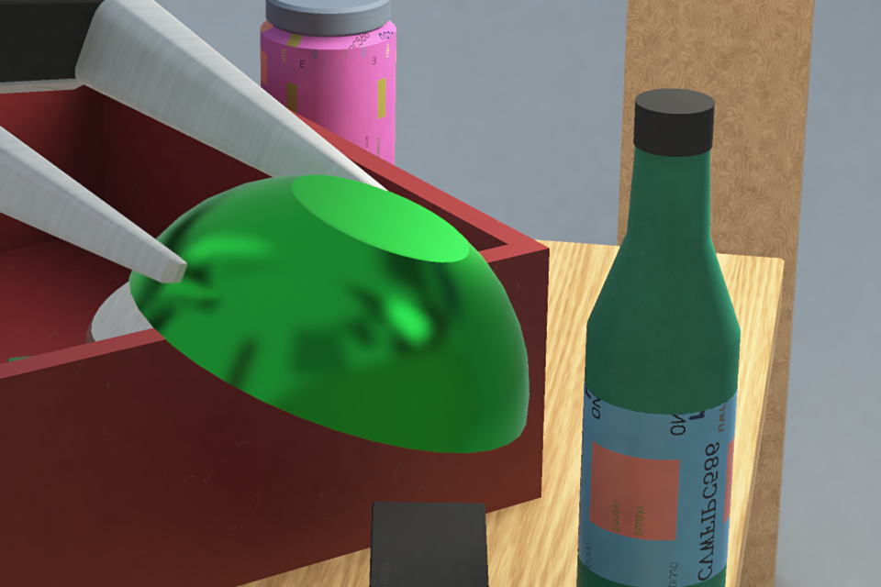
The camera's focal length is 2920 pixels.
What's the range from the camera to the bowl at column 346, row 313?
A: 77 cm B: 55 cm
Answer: B
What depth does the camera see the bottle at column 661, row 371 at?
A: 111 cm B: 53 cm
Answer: A
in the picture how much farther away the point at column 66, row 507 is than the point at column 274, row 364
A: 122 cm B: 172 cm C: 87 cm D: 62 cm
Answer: D
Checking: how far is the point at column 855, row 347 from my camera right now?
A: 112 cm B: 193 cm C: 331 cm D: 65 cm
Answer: C
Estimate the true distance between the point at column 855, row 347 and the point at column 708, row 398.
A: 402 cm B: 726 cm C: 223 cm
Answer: C
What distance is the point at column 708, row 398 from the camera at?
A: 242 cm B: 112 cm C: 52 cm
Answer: B
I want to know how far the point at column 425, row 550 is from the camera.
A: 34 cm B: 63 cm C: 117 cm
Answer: C
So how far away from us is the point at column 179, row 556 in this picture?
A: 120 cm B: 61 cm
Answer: A
